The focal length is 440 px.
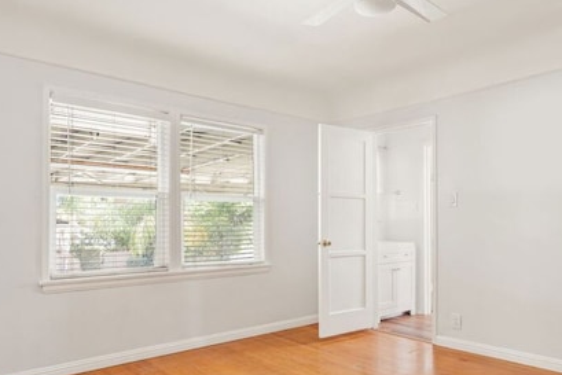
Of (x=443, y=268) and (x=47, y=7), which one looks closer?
(x=47, y=7)

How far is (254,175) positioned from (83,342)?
221cm

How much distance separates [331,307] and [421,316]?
1660 millimetres

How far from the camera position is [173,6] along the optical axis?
3.07 m

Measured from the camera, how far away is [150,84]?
3.82 meters

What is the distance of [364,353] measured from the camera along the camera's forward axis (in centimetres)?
373

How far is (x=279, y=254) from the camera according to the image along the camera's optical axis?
4662 millimetres

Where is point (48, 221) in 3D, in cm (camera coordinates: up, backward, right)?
(-26, -324, -171)

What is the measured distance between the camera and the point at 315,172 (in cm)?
503

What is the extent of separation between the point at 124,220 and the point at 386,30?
2.59 m

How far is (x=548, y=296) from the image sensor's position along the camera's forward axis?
10.9 ft

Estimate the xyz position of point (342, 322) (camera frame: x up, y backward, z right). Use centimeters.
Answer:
(-138, -435, 63)

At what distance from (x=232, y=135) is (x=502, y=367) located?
10.3ft

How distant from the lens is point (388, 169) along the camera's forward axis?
6119 mm

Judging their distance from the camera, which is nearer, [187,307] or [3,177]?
[3,177]

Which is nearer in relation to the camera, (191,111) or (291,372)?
(291,372)

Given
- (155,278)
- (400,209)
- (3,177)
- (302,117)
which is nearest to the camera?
(3,177)

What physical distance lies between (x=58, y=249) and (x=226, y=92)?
2.07m

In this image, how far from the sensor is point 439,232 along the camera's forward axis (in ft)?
13.4

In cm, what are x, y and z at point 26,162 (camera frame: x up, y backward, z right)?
(17, -318, -182)

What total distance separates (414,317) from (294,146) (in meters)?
2.56

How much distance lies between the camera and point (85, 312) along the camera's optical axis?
3.36m

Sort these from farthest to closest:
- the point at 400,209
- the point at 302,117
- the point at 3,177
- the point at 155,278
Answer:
the point at 400,209 → the point at 302,117 → the point at 155,278 → the point at 3,177
